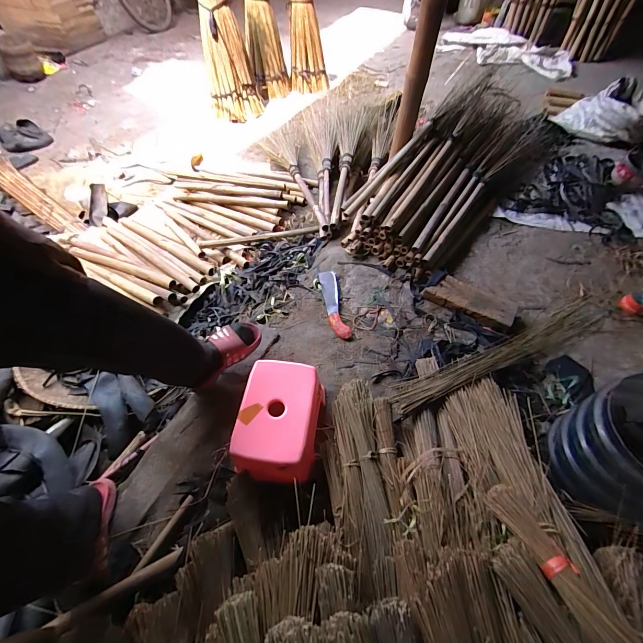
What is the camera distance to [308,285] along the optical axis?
123.6 centimetres

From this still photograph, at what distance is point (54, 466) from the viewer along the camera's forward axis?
2.870 feet

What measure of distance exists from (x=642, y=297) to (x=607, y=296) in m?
0.090

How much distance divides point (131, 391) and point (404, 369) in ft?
2.730

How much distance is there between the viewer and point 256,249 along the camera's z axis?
139.8 centimetres

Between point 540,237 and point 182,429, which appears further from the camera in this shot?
point 540,237

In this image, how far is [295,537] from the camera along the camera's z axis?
23.71 inches

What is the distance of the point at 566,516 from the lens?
630 mm

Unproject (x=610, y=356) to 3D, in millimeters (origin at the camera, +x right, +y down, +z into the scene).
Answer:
(912, 111, 1027)

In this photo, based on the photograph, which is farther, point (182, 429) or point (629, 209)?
point (629, 209)

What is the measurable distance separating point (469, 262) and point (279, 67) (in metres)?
1.859

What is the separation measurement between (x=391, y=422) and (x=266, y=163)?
150.1 cm

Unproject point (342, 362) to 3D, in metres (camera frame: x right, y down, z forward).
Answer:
(0.065, 0.130, 1.030)

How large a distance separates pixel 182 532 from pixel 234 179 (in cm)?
143.4

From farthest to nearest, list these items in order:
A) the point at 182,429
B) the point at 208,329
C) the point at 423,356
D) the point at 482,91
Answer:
the point at 482,91, the point at 208,329, the point at 423,356, the point at 182,429

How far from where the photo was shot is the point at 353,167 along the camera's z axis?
5.391ft

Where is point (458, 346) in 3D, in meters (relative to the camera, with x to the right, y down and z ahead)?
(0.428, 0.079, 1.014)

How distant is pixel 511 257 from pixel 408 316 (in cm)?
51.5

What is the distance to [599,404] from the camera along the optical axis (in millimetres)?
682

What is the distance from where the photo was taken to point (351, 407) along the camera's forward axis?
82.3cm

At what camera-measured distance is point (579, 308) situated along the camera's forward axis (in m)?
1.133

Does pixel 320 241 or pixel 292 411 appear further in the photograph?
pixel 320 241

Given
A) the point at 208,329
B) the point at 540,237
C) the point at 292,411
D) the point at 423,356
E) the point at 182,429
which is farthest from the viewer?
the point at 540,237
